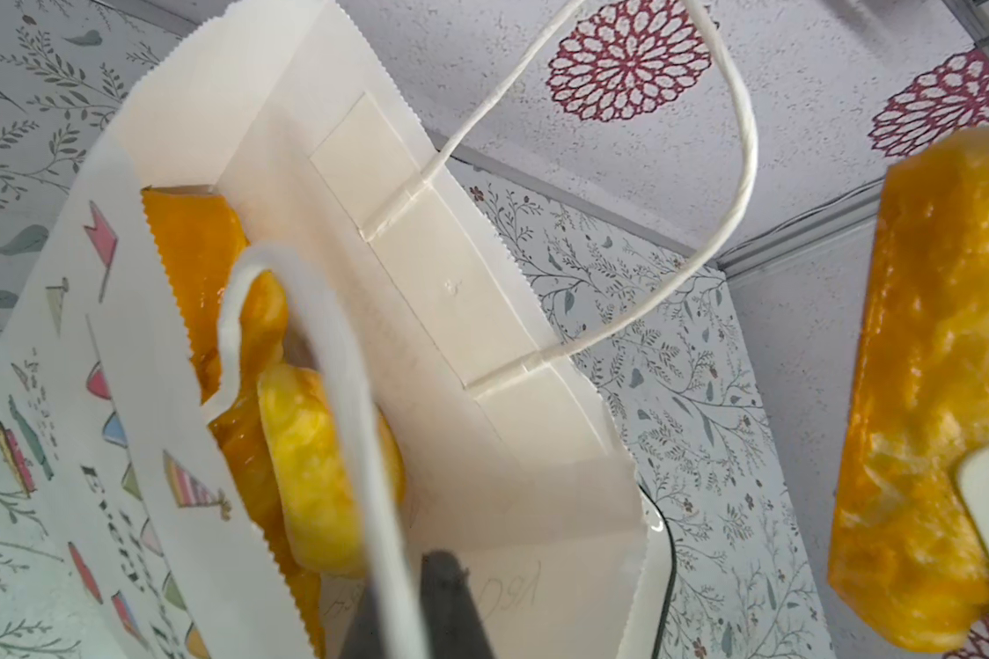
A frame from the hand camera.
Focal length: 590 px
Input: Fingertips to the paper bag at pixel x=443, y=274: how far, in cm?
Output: 12.9
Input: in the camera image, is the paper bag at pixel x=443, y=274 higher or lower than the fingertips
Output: higher
